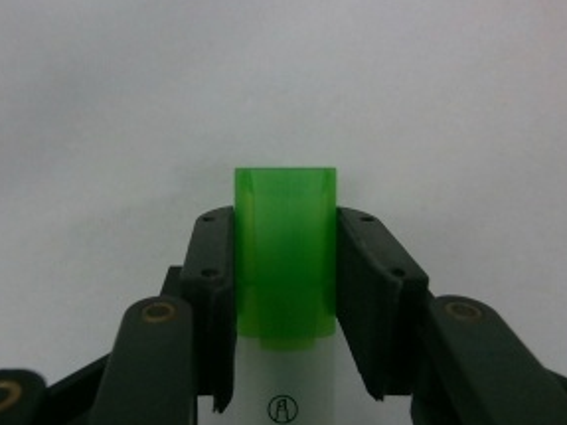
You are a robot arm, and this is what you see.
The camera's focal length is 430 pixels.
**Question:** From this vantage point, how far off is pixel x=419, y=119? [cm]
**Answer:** 13.1 cm

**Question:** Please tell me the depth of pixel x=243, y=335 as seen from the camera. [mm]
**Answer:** 92 mm

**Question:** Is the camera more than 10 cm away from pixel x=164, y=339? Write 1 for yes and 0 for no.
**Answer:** 0

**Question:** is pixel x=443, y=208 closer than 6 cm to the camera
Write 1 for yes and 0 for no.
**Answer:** 0

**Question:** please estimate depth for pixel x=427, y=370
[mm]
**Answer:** 71 mm

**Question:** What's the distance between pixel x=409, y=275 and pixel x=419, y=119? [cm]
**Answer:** 7.1 cm

